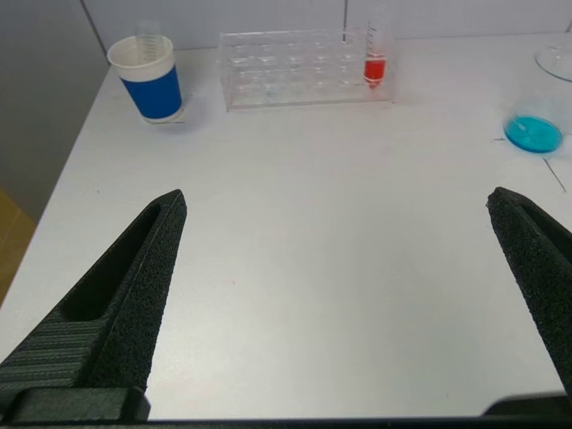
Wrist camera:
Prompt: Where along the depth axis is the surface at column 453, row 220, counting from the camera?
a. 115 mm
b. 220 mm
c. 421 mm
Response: c

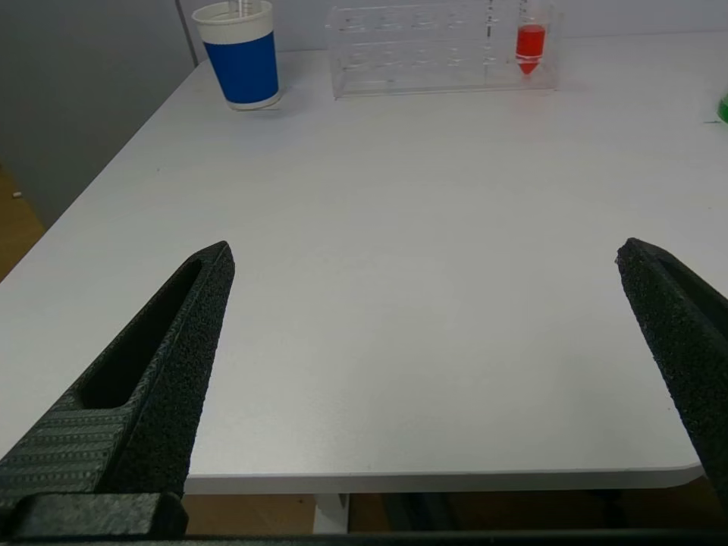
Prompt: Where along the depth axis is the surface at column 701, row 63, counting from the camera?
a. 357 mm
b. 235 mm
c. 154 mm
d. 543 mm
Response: d

